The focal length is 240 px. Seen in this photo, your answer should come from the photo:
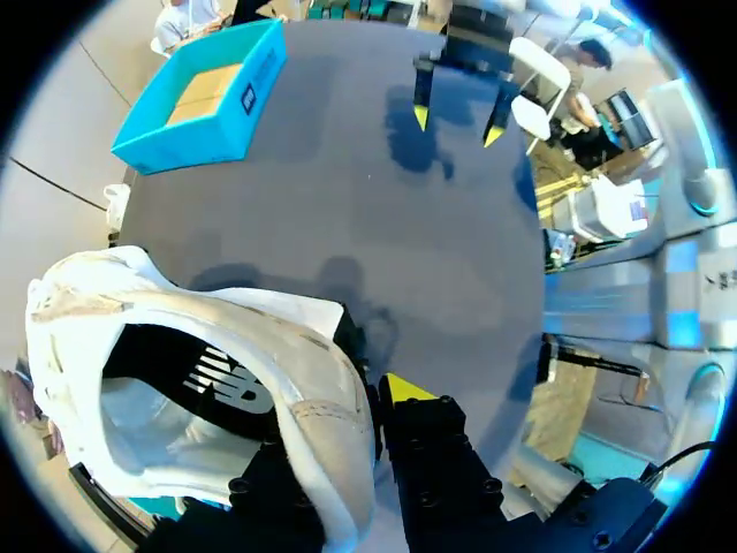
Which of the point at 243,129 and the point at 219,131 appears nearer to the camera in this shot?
the point at 219,131

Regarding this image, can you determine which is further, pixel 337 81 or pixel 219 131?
pixel 337 81

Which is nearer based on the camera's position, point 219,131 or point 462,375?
point 219,131

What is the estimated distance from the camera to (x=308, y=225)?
0.387m

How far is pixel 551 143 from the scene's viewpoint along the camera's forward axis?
1.410 meters

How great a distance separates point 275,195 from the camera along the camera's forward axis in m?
0.384

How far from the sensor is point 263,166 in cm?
38.5

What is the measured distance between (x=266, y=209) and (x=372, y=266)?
0.208m

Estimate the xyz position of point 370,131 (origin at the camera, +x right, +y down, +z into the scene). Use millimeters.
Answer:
(7, -294, 413)

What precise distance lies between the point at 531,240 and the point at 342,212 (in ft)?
1.316

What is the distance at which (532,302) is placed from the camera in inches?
16.78

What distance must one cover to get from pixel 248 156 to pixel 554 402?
7.174 feet

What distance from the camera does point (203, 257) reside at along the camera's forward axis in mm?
361

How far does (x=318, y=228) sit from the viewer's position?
388mm

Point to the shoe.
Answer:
(173, 334)

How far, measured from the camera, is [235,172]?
1.242 feet

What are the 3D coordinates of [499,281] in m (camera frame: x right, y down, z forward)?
(0.254, -0.001, 0.419)

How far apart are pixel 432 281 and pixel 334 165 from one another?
269mm
